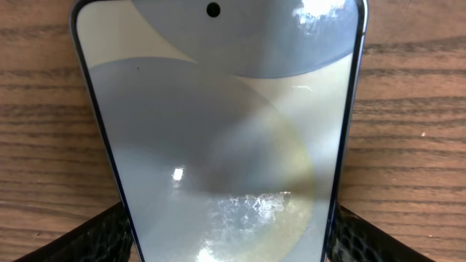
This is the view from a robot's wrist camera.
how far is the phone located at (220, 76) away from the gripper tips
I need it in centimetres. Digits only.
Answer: 5.8
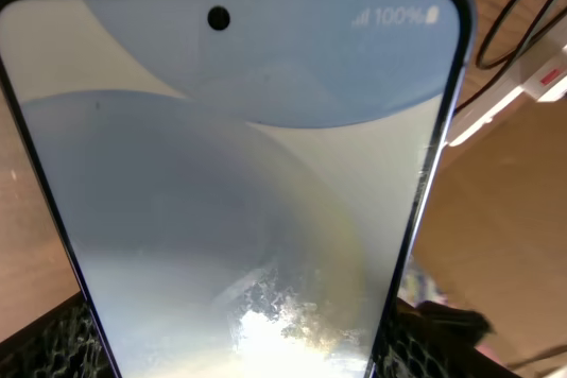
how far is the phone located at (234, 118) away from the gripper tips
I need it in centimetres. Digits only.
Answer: 5.9
